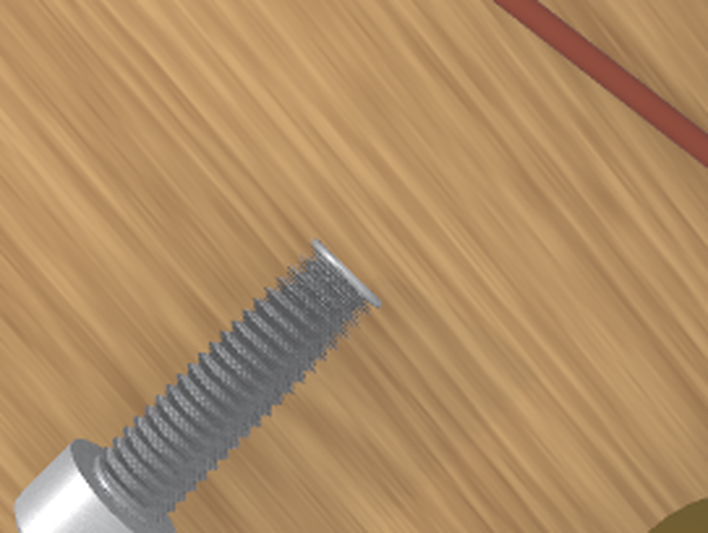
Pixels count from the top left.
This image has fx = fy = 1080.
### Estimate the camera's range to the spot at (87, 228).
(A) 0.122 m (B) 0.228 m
B

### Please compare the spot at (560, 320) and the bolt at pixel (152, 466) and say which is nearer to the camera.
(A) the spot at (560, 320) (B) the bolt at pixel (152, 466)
B

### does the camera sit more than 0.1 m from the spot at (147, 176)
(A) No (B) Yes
B

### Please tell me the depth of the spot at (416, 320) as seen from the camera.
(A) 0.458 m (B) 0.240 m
B

